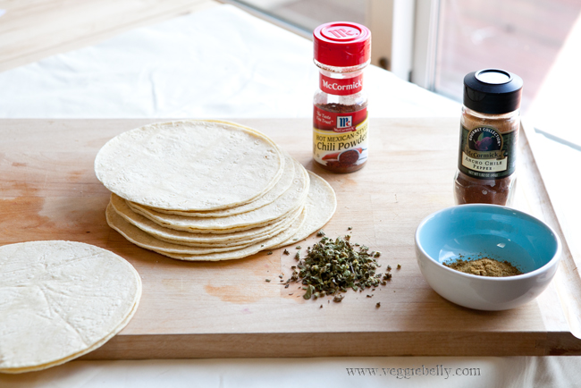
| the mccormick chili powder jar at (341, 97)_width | 0.04 meters. |
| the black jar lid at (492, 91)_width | 0.04 meters. |
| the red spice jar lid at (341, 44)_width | 0.04 meters. |
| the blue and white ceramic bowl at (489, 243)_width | 0.10 meters. |
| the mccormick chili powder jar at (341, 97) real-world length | 0.12 meters. |
